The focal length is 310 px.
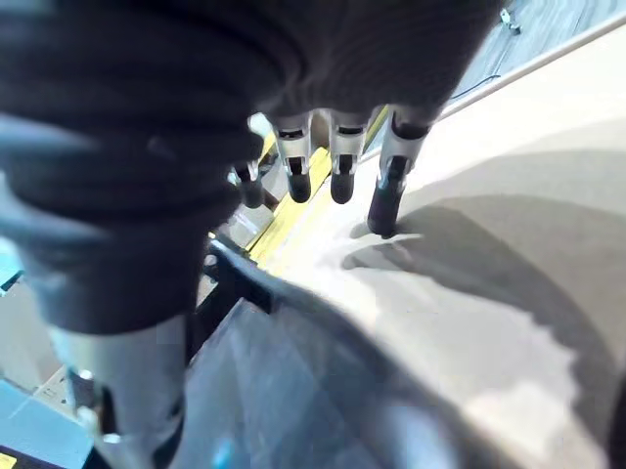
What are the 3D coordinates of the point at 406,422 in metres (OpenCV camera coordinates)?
(0.036, 0.057, 0.102)

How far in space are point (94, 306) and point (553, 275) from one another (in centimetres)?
12.7

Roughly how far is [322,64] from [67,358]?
92mm

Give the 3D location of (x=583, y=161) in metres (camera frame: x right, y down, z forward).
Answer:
(0.110, -0.034, 0.118)

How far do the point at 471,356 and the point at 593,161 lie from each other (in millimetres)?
87

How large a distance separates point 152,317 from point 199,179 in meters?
0.038

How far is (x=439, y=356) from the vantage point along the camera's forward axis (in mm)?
108

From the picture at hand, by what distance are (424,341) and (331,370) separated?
42 millimetres

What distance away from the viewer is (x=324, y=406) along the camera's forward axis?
125mm

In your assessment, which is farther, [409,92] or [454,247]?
[454,247]

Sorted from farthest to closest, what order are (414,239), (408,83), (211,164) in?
(414,239)
(408,83)
(211,164)

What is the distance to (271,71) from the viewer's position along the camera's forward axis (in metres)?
0.062

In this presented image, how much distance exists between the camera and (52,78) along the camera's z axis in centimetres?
4.5

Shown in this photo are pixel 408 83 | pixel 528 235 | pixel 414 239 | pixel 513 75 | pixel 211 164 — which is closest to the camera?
pixel 211 164

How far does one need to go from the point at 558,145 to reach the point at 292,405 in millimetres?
162

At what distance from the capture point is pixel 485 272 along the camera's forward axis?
11.6 cm

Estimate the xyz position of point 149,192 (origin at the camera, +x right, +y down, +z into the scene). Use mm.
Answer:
(-27, -10, 56)

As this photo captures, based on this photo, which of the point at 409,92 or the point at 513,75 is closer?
the point at 409,92

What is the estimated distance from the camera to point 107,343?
7.3 cm

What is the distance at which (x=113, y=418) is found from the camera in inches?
3.39

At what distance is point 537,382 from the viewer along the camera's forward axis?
0.270 feet

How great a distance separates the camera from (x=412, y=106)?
0.099 metres

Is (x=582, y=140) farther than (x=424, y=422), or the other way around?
(x=582, y=140)
